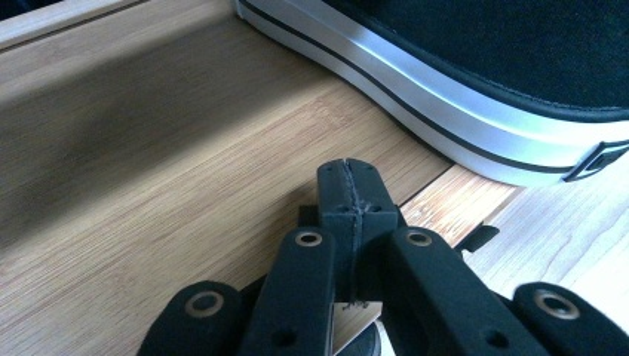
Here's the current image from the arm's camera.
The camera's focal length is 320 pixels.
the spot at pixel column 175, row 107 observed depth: 14 centimeters.
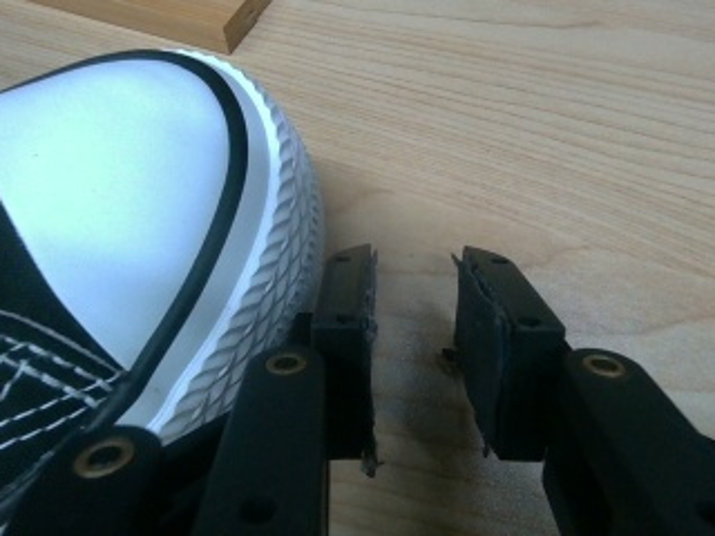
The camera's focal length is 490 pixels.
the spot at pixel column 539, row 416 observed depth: 8 centimeters.
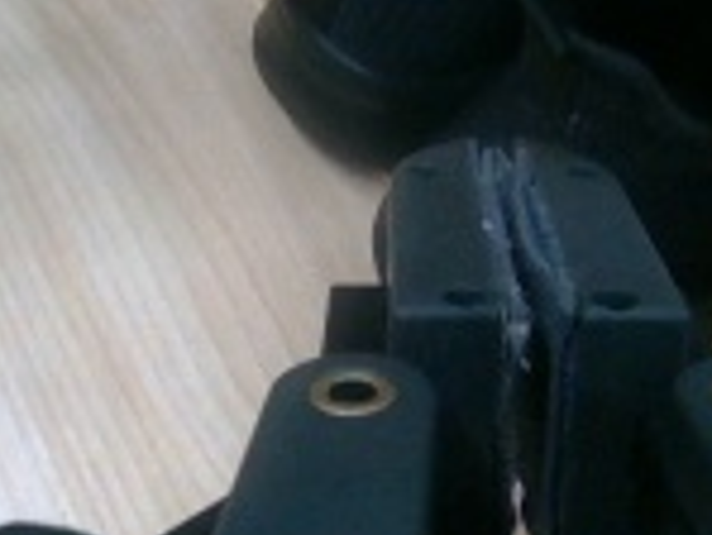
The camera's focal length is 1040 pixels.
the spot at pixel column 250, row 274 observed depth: 33 centimeters.
